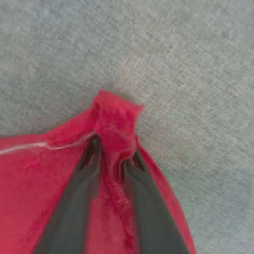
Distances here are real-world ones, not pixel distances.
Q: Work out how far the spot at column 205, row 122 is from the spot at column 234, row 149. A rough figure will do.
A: The distance is about 19 mm.
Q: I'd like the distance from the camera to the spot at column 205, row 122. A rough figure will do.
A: 95 mm or so.
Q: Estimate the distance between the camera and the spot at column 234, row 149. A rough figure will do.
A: Around 97 mm.
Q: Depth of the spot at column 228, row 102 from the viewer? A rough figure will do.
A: Depth: 94 mm.
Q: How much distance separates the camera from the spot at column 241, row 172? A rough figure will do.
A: Roughly 99 mm.
